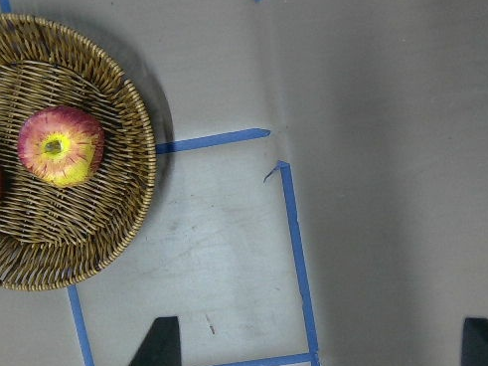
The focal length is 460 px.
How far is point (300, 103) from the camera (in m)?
0.44
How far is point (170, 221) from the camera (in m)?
0.46
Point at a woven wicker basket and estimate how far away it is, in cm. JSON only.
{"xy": [48, 238], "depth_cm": 46.4}
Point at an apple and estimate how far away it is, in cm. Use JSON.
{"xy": [62, 138], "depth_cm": 38.9}
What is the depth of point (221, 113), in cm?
44.4
